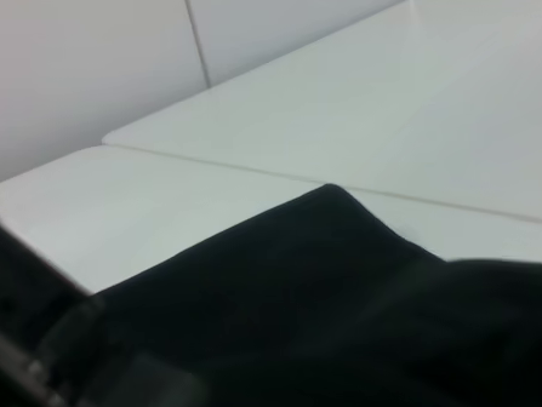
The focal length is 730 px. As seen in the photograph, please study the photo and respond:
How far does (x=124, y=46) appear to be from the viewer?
0.867m

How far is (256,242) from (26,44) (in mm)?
454

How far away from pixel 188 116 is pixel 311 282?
1.478ft

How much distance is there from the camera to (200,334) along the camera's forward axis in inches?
15.72

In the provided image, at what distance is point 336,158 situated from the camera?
60.6 centimetres

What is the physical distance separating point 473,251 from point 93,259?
0.869ft

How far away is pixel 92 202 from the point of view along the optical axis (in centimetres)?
63.5

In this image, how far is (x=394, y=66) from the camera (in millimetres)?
831

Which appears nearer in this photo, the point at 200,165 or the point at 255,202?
the point at 255,202

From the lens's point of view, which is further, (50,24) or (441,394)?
(50,24)

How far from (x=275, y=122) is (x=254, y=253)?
299mm

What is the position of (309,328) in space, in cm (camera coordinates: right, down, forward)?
(2.0, 6.6, 38.2)

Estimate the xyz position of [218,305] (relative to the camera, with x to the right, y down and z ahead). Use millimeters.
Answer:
(-30, 59, 417)

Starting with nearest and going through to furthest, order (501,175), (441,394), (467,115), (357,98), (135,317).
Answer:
(441,394), (135,317), (501,175), (467,115), (357,98)

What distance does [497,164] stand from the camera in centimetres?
52.1

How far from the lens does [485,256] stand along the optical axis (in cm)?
40.8

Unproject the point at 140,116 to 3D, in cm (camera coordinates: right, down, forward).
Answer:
(-15.8, -10.5, 89.7)

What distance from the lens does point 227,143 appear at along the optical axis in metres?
0.708

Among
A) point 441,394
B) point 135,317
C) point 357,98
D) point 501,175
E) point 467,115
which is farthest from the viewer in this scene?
point 357,98

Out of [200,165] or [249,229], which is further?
[200,165]

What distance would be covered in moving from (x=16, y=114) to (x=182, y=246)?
0.384 metres

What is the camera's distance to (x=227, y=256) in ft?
1.518

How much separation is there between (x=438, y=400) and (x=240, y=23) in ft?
2.448
